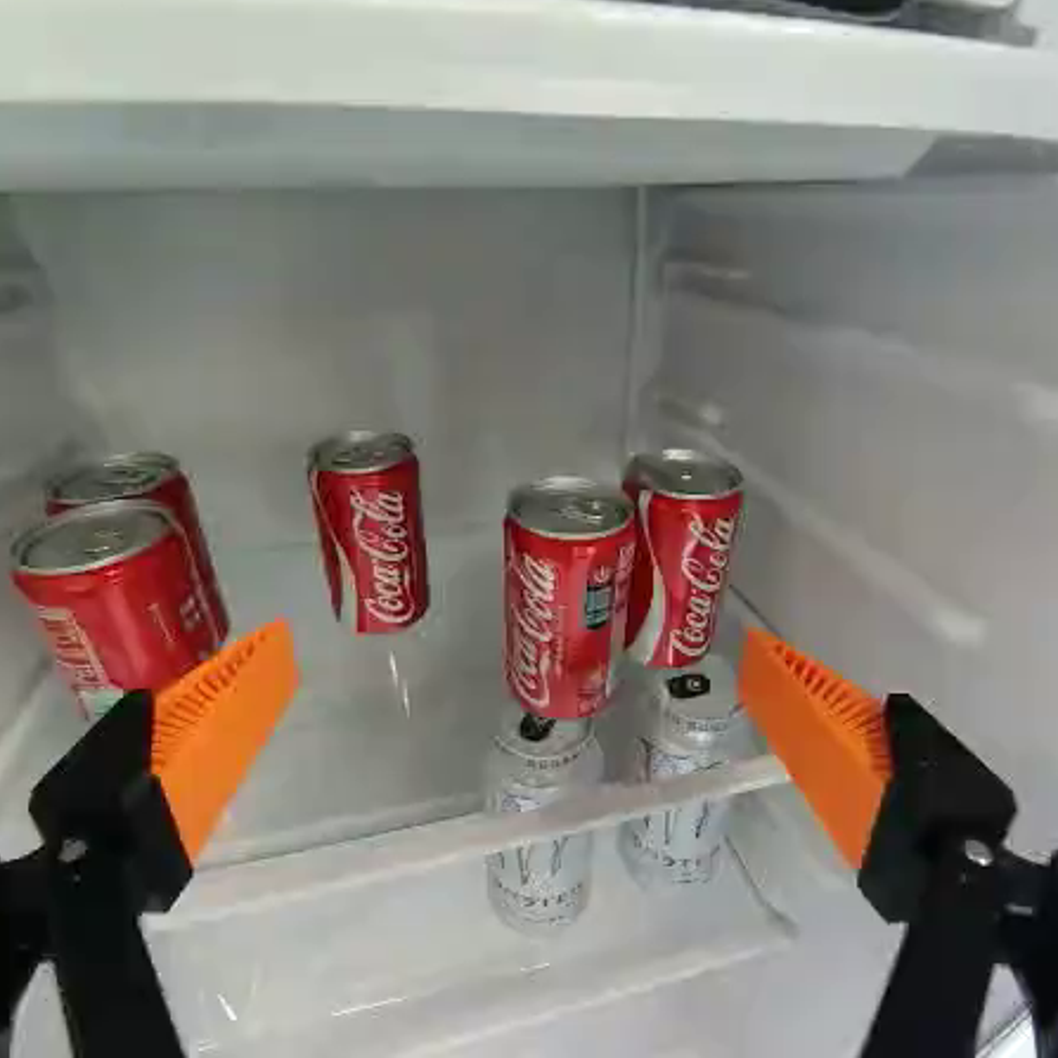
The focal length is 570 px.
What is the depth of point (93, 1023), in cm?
7.5
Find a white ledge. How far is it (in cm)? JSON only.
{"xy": [453, 76], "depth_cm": 9.5}
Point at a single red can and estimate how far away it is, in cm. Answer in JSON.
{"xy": [372, 545], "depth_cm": 29.4}
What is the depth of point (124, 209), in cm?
32.1
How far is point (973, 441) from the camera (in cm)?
19.7
